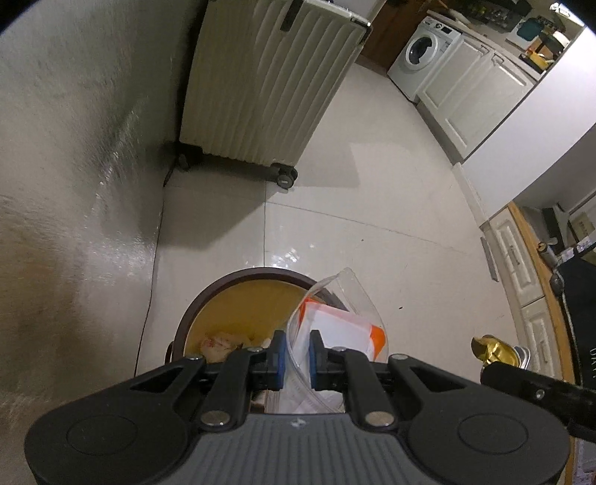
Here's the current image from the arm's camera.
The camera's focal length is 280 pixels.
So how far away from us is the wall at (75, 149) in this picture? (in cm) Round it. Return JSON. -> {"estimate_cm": 15}
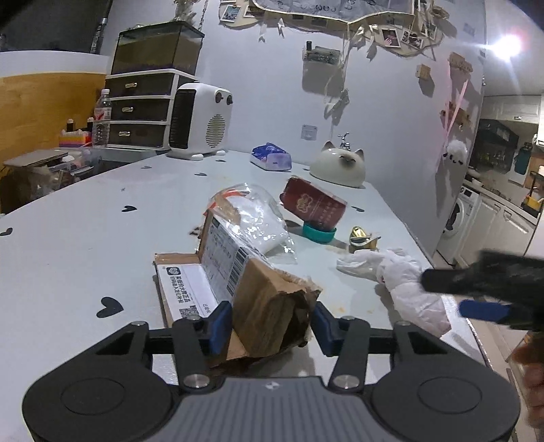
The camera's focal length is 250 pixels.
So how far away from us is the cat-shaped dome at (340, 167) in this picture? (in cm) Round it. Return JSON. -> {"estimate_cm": 71}
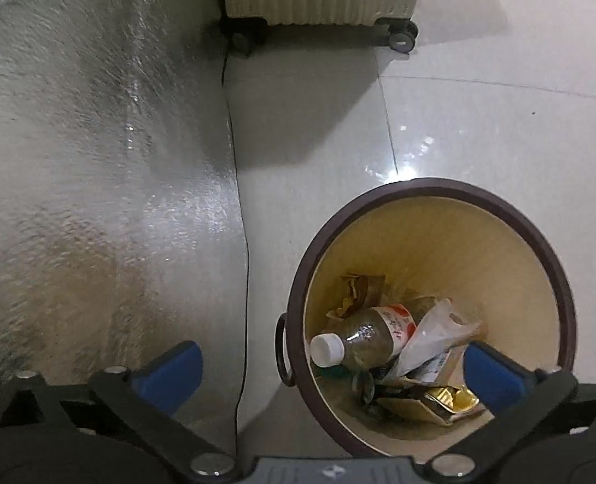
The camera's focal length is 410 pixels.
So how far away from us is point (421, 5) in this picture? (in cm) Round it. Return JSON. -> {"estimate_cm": 79}
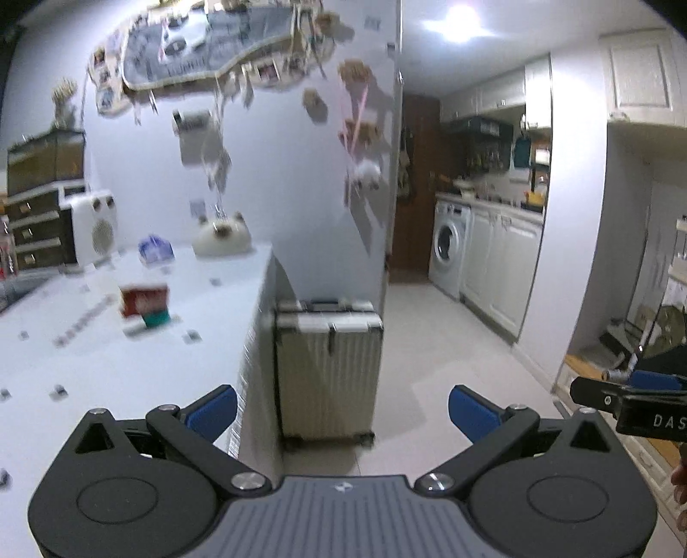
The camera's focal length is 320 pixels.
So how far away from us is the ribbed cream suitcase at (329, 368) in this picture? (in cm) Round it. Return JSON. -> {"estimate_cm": 105}
